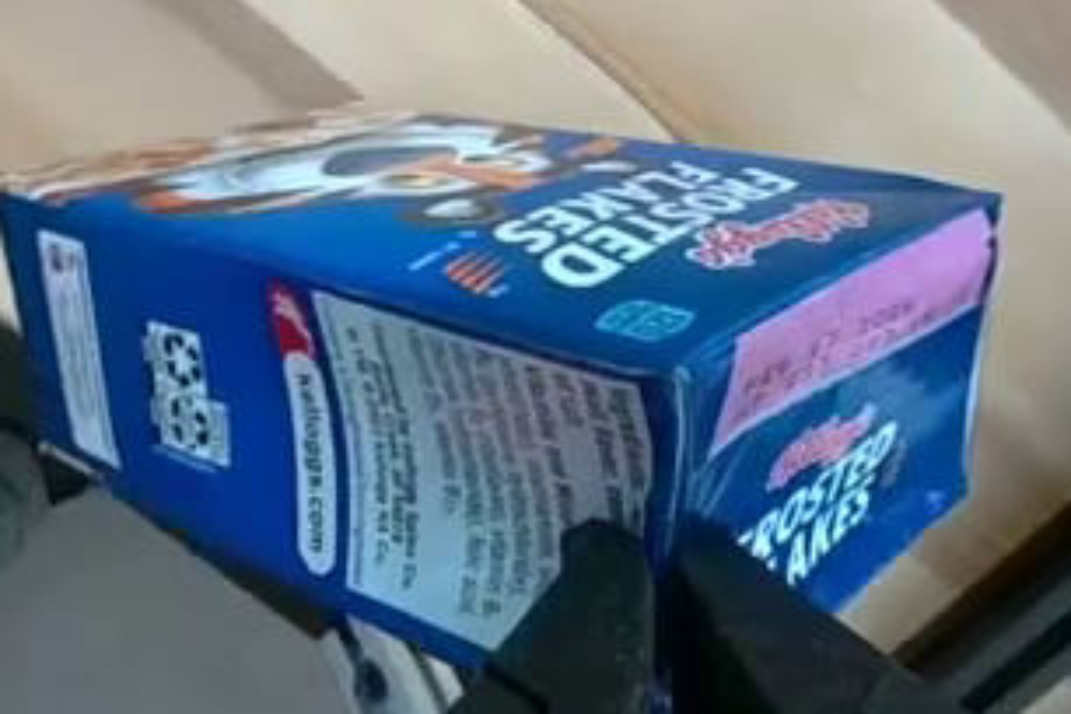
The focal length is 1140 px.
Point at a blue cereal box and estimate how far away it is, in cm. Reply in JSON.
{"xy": [418, 337], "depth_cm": 11.5}
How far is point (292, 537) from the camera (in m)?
0.137
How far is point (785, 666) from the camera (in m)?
0.074
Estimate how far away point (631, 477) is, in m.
0.103
